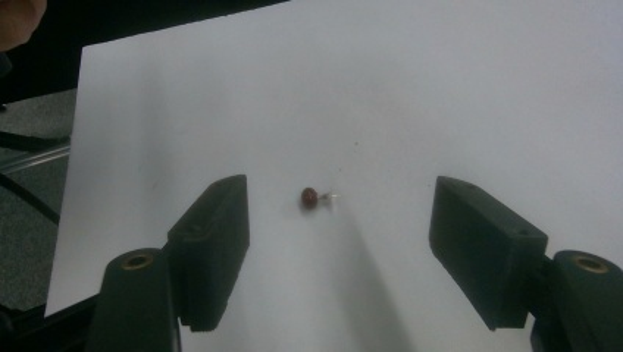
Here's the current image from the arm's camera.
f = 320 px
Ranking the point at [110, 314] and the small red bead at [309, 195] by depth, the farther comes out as the small red bead at [309, 195].
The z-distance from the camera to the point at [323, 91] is twenty-two centimetres.
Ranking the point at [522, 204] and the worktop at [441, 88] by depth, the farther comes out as the worktop at [441, 88].
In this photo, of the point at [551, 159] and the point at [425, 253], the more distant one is the point at [551, 159].
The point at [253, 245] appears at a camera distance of sixteen centimetres.
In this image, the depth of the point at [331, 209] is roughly seventeen centimetres.
